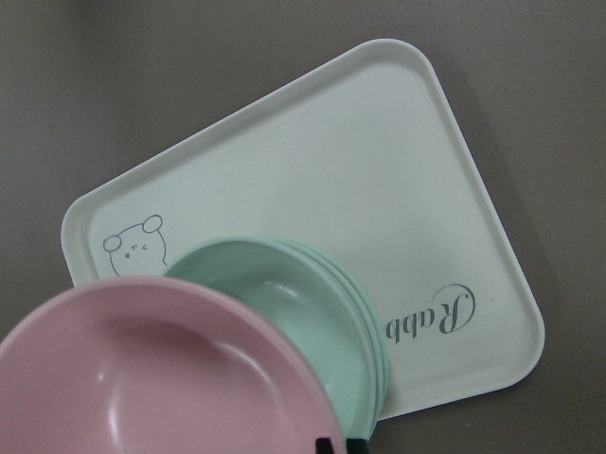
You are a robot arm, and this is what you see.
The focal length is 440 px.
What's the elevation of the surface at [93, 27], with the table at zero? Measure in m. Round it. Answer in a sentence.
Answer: Its height is 0.00 m.
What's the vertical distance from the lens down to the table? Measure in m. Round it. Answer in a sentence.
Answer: It's 0.28 m up.
